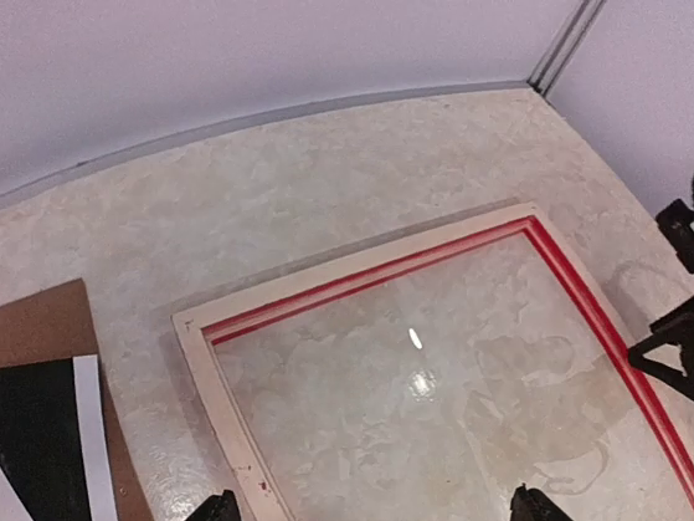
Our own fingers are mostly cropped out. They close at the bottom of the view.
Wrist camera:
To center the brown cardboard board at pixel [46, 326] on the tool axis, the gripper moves 21.4 cm left and 3.3 cm down.
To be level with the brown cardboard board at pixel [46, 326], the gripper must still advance 14.3 cm.
